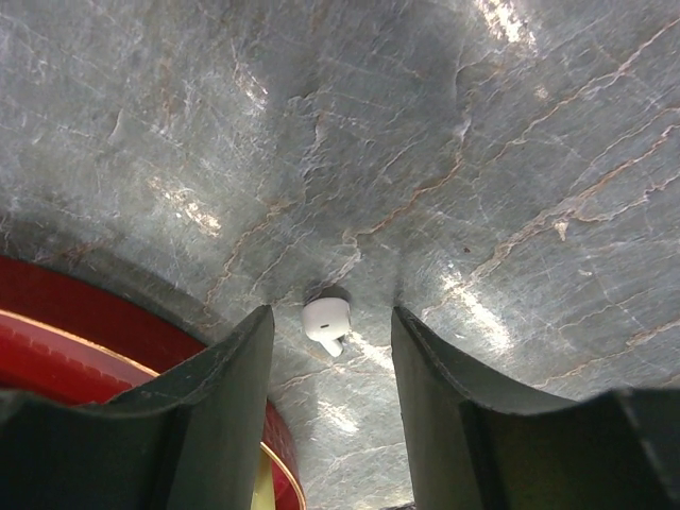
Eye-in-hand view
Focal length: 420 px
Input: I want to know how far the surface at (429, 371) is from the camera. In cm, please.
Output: 8.8 cm
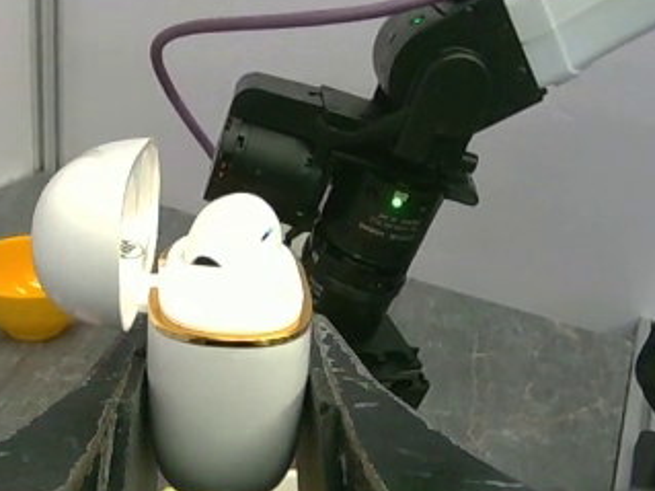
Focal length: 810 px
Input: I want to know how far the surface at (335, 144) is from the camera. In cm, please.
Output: 39.6 cm
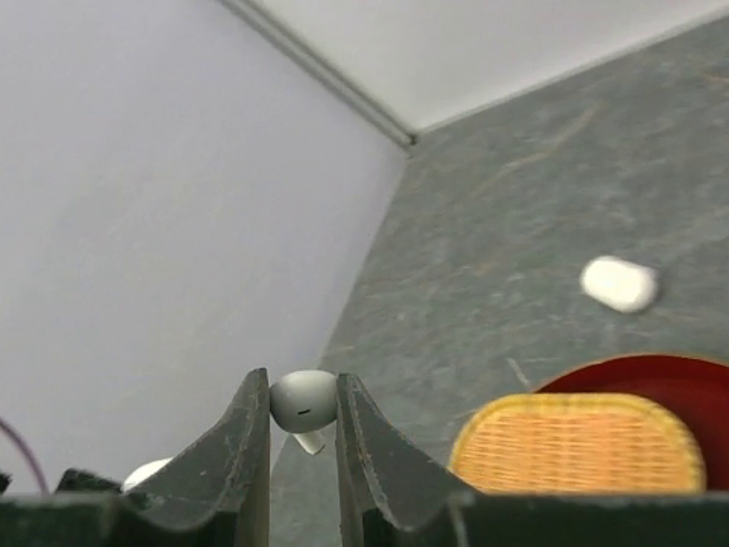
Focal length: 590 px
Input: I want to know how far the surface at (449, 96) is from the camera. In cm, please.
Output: 91.4 cm
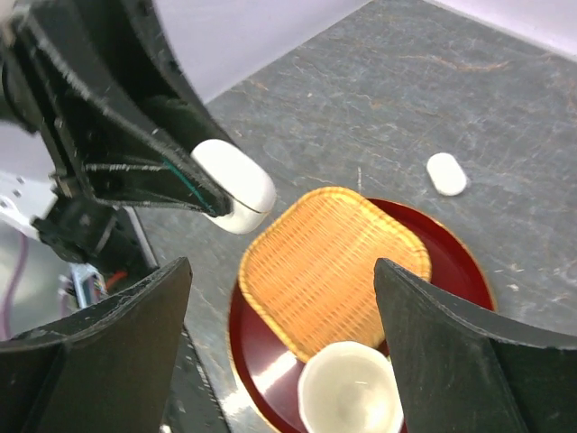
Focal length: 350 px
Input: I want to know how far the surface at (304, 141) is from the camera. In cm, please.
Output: 59.2 cm
